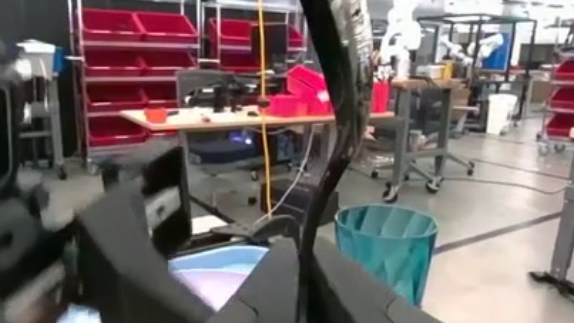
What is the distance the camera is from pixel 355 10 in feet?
0.262

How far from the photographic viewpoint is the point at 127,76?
3574 mm

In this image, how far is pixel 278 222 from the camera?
28.03 inches

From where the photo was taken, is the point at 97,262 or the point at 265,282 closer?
the point at 265,282

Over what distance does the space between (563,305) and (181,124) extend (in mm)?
2027

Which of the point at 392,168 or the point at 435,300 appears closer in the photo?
the point at 435,300

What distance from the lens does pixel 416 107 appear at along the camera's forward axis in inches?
142.01

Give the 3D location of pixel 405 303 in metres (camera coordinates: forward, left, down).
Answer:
(0.071, -0.018, 0.022)

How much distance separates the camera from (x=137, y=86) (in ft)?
12.038

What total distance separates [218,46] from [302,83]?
4.946 ft

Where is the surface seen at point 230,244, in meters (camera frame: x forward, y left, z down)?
(0.672, 0.086, 0.123)

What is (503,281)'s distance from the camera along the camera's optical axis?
235.6 centimetres

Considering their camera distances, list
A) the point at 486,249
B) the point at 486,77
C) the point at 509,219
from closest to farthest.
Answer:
the point at 486,249, the point at 509,219, the point at 486,77

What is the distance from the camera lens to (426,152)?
373.4 cm

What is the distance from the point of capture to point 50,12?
356.8cm

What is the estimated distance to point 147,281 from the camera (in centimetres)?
14.1

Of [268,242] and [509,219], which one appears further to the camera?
[509,219]

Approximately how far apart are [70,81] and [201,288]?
11.764ft

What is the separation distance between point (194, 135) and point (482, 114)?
12.307ft

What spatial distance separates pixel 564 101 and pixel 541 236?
1700mm

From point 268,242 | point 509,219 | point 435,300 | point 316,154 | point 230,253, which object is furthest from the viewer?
point 316,154

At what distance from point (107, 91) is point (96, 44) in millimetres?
368

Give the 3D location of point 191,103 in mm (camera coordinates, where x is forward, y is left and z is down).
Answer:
(2727, 578, -350)
